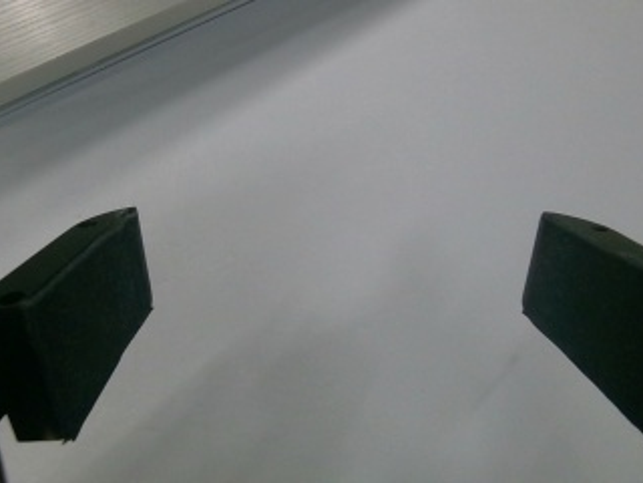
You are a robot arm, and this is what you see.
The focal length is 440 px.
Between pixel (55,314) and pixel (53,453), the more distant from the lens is pixel (53,453).
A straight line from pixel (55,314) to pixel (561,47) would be 254 mm long.
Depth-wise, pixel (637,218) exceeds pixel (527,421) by 46 mm.
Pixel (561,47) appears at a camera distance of 225 mm.
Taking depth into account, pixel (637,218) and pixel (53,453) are 215 mm apart.
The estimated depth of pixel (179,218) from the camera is 158 mm.
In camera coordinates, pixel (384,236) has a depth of 160 mm.
